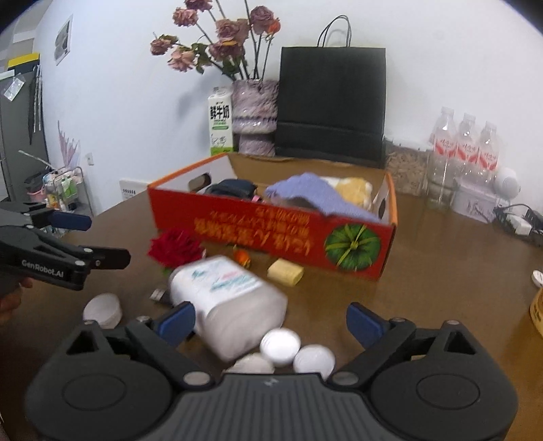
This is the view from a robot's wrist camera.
point (x=156, y=59) further from lens than point (x=329, y=323)
Write 1 for yes and 0 for no. Answer: 1
is point (x=71, y=165) behind point (x=160, y=144) depth-wise
Write 1 for yes and 0 for no. Answer: 1
Report the depth value at point (x=224, y=346). Answer: 16.3 cm
How much more distant than point (x=211, y=165) is point (x=121, y=170)? Answer: 68.5 cm
Find the real distance, not the image one, between point (x=71, y=165) and point (x=121, y=170). Answer: 83.0 cm
